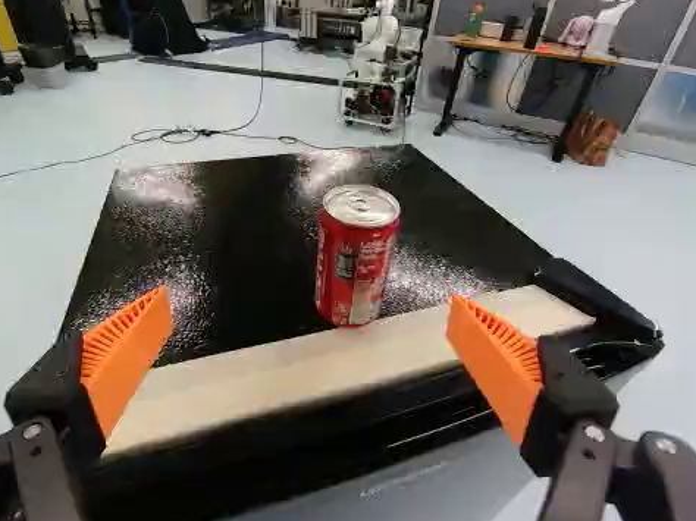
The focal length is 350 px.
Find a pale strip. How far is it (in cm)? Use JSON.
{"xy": [272, 388], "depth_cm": 24.7}
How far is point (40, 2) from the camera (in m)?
3.472
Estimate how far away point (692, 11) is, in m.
2.357
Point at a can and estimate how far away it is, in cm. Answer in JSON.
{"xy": [357, 256], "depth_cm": 24.1}
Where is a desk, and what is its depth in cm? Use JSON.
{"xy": [527, 47], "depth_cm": 246.9}
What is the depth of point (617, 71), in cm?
270.7
